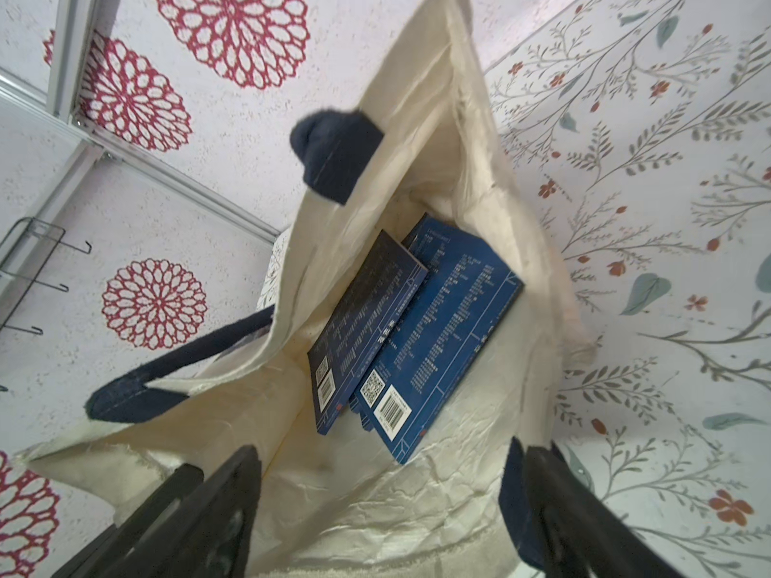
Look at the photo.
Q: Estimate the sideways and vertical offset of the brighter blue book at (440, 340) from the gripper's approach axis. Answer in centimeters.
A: right by 4.0 cm / down by 8.3 cm
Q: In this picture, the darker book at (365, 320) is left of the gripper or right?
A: left
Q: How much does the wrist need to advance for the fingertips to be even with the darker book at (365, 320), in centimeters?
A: 22.4 cm
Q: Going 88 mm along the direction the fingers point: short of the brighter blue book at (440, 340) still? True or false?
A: true
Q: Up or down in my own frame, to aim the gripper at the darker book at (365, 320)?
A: down
